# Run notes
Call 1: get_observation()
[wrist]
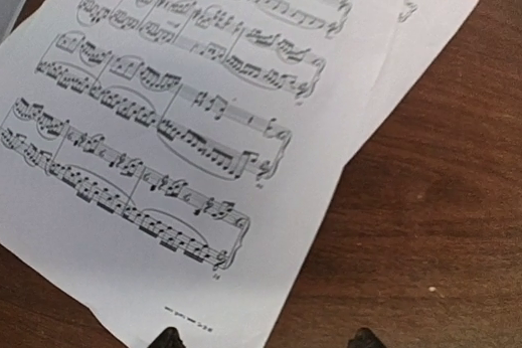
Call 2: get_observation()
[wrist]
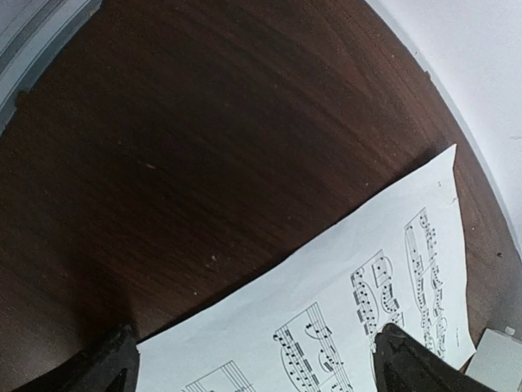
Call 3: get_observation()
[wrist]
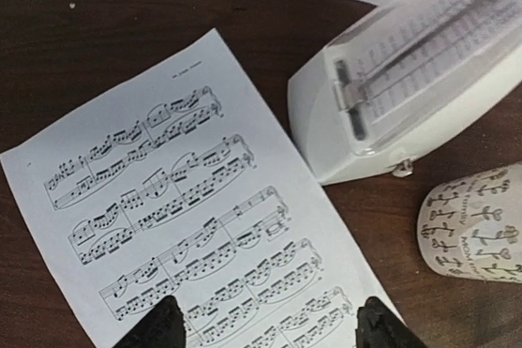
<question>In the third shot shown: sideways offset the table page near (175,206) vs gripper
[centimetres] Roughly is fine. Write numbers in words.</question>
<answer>Left by seven centimetres.</answer>
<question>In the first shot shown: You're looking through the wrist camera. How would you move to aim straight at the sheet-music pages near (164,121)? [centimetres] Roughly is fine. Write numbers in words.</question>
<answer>Left by five centimetres / up by four centimetres.</answer>
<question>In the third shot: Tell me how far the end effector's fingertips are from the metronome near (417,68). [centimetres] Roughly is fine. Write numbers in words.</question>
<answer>Thirteen centimetres.</answer>
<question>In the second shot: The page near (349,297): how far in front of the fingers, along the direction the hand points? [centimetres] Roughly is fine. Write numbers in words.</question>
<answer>Four centimetres.</answer>
